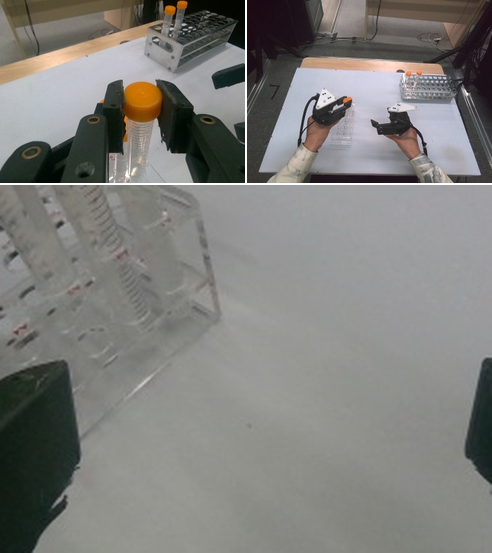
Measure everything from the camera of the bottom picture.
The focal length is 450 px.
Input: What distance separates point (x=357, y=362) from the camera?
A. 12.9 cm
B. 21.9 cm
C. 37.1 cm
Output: B. 21.9 cm
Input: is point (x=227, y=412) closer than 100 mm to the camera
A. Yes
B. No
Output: B. No
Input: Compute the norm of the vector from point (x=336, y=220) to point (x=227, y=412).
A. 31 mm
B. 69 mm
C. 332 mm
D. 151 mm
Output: D. 151 mm
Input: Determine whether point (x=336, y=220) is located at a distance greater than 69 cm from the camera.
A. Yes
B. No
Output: B. No
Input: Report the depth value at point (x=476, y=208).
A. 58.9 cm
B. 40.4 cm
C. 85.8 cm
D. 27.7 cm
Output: D. 27.7 cm
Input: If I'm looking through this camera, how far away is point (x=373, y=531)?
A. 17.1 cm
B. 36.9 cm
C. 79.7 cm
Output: A. 17.1 cm
